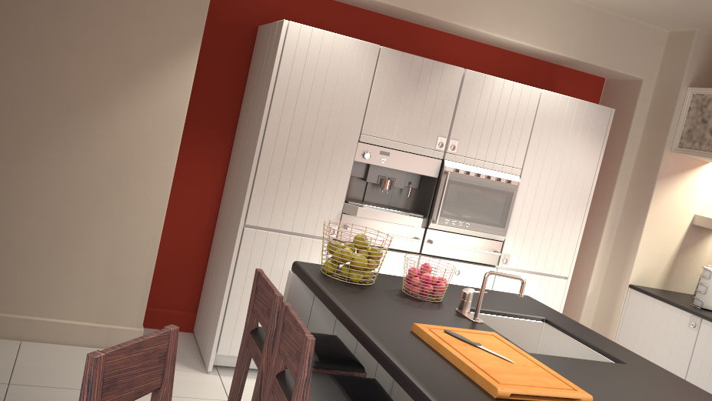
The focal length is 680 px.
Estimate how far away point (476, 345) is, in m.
2.465
